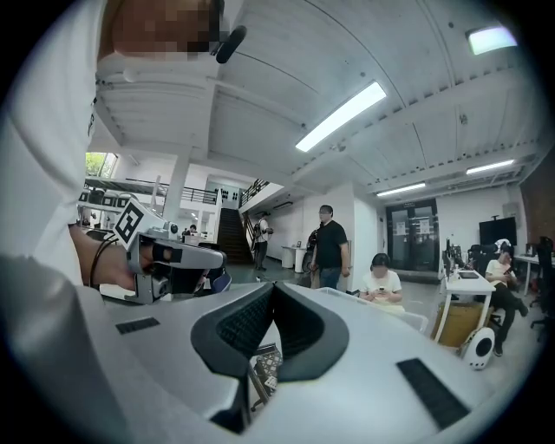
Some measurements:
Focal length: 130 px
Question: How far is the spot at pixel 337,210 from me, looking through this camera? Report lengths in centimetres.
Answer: 336 cm

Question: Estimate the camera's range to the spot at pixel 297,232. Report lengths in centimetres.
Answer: 467 cm

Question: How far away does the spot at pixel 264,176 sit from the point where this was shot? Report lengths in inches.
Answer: 116 in

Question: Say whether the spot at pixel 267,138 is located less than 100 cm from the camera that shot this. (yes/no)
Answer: No

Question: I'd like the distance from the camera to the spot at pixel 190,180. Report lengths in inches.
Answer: 269 in

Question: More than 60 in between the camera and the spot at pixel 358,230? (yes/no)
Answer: Yes

